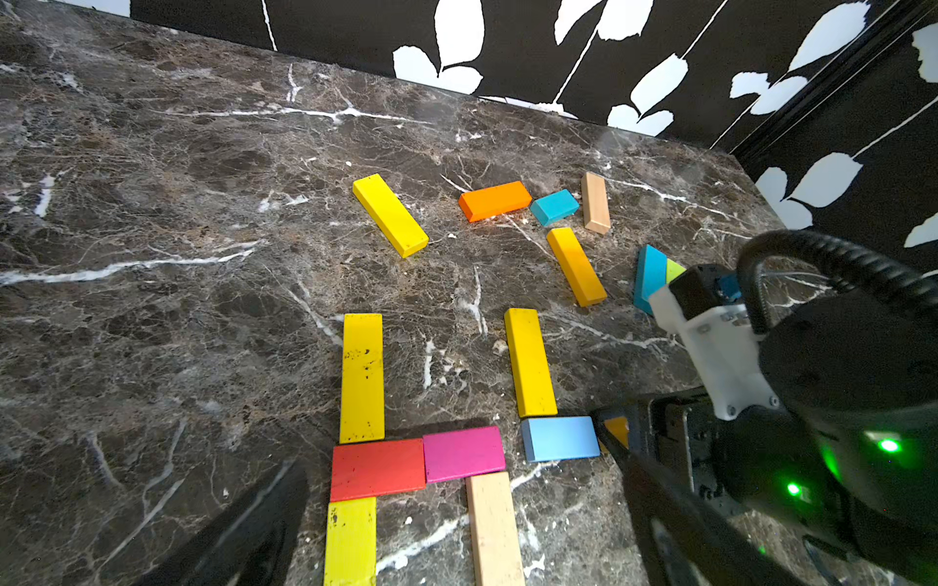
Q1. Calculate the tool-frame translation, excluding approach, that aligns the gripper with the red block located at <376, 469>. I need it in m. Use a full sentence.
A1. Aligning the claw with the red block located at <376, 469> in the gripper frame takes 0.056 m to the left and 0.112 m down.

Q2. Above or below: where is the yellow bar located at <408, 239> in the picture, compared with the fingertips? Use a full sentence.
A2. The yellow bar located at <408, 239> appears above the fingertips in the picture.

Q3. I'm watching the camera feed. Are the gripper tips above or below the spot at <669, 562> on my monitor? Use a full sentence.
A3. The gripper tips appear above the spot at <669, 562> in the camera image.

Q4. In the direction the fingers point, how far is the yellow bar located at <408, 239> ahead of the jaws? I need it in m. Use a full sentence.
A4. The forward distance from the fingertips along the approach axis to the yellow bar located at <408, 239> is 0.237 m.

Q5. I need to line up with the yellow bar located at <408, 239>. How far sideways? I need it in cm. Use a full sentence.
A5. The arm's lateral step to align the jaws with the yellow bar located at <408, 239> is 5.0 cm to the left.

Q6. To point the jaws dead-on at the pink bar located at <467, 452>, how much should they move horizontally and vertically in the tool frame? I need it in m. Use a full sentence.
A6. The alignment correction needed for the pink bar located at <467, 452> in gripper coordinates is 0.005 m to the right and 0.122 m down.

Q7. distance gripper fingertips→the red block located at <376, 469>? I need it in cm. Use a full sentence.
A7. Distance from the claw tips to the red block located at <376, 469> is estimated at 14.8 cm.

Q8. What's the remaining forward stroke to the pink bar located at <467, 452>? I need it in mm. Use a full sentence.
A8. The along-axis distance from the fingertips to the pink bar located at <467, 452> works out to 99 mm.

